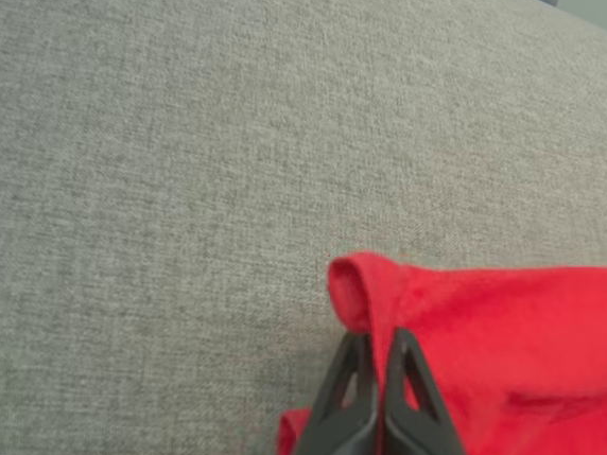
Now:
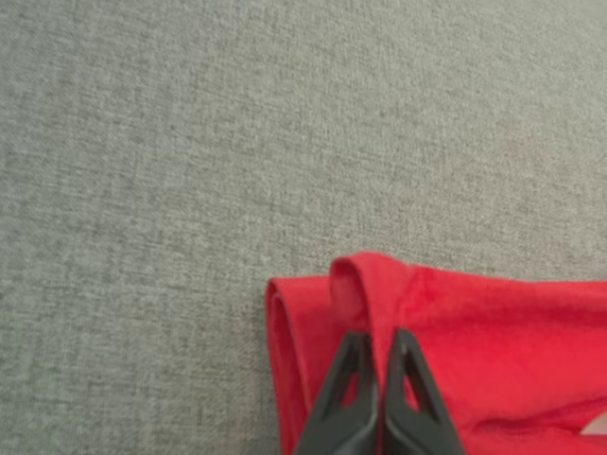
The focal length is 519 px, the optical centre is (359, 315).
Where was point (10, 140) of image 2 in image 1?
[9, 354]
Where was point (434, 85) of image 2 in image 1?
[456, 204]
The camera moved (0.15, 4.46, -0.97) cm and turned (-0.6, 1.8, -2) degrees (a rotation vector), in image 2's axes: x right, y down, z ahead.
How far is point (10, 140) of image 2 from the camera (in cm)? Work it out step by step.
In image 1: (9, 354)
Lens distortion: too large to triangulate
Estimated depth ≈ 11.7 cm
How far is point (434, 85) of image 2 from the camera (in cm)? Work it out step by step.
In image 1: (456, 204)
Lens distortion: small
Without the rotation = (456, 204) rotated by (0.6, -1.8, 2) degrees = (443, 202)
Disparity in y = 202 − 85 = 117 px
Pixels from centre = 202 − 315 = -113 px
Depth = (focal length × move down − pixels from centre × move ahead) ÷ disparity = (519 × 4.46 − (-113) × (-0.97)) ÷ 117 = (2314.74 − 109.61) ÷ 117 = 2205.13 ÷ 117 = 18.8 cm
